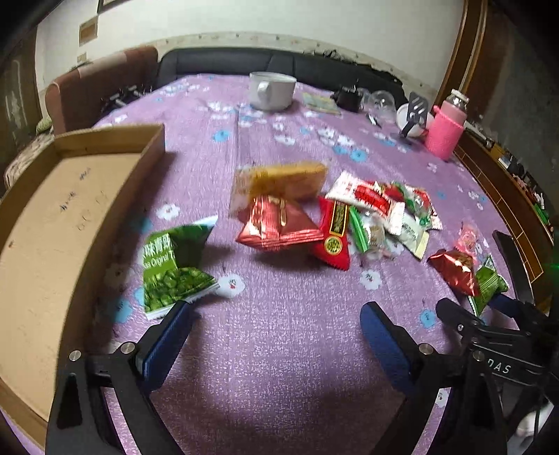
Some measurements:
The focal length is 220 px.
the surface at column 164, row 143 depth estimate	20.3cm
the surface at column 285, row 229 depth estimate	13.0cm
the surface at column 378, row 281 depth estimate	15.3cm
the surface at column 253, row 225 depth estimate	13.1cm
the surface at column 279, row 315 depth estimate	12.8cm
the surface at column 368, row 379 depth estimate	10.6cm
